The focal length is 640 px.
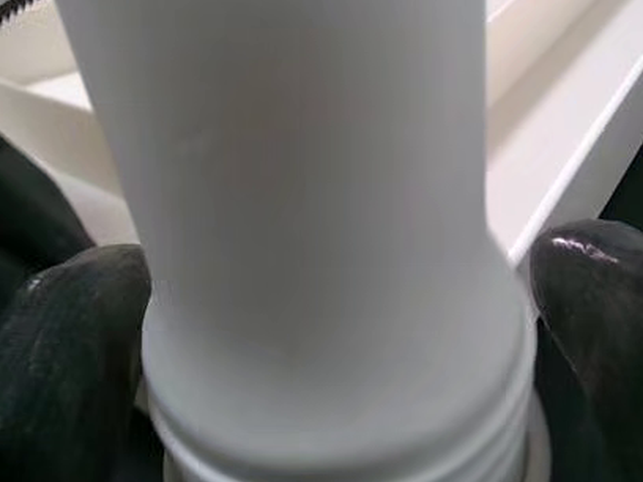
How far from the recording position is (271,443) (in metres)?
0.06

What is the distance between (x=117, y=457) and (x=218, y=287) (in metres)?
0.03

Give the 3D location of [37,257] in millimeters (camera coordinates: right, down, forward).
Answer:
(-68, 4, 150)

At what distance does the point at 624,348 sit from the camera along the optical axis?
0.07m

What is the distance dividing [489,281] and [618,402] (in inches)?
0.78

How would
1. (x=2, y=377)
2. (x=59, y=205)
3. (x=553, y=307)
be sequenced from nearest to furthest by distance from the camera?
(x=2, y=377)
(x=553, y=307)
(x=59, y=205)

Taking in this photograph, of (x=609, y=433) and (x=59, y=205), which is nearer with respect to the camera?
(x=609, y=433)

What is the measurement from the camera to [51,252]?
14.9 cm

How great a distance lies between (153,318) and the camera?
7.2 centimetres

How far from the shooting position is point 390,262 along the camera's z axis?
6.0 cm

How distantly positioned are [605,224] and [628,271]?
0.01 metres

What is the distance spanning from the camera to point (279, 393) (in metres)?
0.06

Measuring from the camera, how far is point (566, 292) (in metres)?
0.09

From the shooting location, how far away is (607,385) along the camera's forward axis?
7.5 cm

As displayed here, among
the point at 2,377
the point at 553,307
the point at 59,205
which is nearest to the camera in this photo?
the point at 2,377

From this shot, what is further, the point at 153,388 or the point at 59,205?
the point at 59,205

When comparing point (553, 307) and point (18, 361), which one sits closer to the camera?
point (18, 361)

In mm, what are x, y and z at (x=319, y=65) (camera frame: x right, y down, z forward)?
(0, -15, 52)

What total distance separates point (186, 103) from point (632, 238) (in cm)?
6.1

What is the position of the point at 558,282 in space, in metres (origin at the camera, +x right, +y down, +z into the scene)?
(0.032, 0.005, 0.087)

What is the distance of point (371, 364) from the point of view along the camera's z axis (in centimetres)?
6.2

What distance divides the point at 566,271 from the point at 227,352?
0.154 feet
